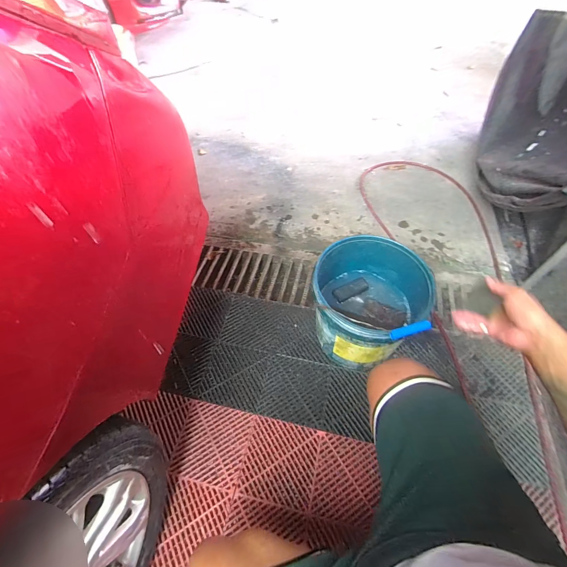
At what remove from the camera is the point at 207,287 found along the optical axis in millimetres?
1205

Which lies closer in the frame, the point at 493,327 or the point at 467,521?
the point at 467,521

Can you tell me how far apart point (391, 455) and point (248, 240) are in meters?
1.022

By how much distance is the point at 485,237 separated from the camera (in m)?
1.327

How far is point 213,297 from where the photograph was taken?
1.171 m

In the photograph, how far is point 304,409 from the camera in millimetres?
930

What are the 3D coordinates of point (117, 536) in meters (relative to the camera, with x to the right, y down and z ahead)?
(-0.338, 0.514, 0.619)

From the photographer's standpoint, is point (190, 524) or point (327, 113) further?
point (327, 113)

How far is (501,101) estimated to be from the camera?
4.395 ft

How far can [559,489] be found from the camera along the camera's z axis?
81.3 centimetres

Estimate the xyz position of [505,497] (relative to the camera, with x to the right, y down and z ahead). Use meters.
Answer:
(0.349, 0.338, 0.480)

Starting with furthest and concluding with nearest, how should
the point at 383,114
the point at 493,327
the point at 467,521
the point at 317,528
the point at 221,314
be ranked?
the point at 383,114 > the point at 221,314 > the point at 317,528 > the point at 493,327 > the point at 467,521

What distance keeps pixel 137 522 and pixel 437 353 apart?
37.77 inches

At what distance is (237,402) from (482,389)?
77.4cm

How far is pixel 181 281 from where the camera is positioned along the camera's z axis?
69.0 cm

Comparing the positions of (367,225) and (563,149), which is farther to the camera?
(367,225)

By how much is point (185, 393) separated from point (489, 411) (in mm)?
941

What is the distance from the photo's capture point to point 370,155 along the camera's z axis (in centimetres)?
185.6

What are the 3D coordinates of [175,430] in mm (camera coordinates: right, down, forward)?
(-324, 441, 911)

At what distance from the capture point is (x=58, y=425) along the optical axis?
1.153ft

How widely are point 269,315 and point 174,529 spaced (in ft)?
2.158

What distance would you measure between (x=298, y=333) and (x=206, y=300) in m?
0.374

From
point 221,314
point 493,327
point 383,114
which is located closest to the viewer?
point 493,327
